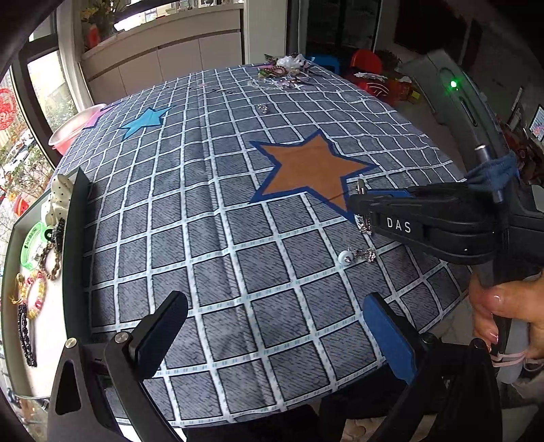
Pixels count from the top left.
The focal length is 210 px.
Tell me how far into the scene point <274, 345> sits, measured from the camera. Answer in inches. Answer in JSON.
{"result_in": 5.2}
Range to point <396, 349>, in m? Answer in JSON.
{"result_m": 0.067}
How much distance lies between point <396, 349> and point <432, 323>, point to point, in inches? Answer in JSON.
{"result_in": 4.6}
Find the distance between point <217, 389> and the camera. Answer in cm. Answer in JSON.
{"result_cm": 11.4}
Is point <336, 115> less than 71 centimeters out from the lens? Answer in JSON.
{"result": true}
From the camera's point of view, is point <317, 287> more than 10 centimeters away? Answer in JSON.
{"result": true}
